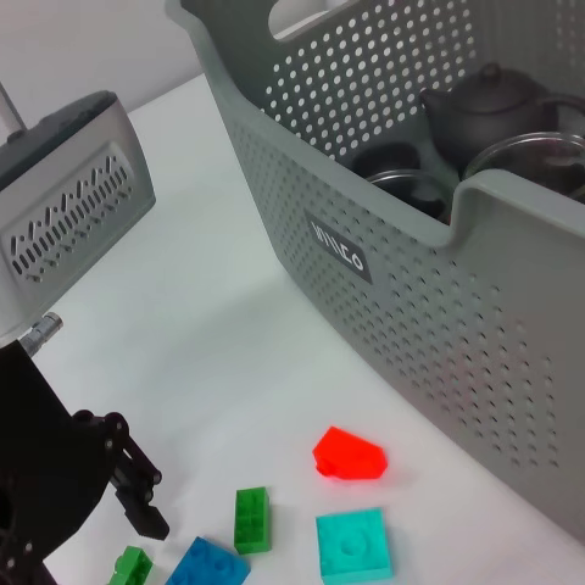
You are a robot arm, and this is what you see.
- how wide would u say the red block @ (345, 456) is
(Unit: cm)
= 2.2
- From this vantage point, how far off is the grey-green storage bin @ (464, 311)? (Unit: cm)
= 27.9
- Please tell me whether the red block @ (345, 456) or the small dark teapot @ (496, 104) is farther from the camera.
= small dark teapot
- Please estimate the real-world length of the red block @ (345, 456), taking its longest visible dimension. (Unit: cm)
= 3.5
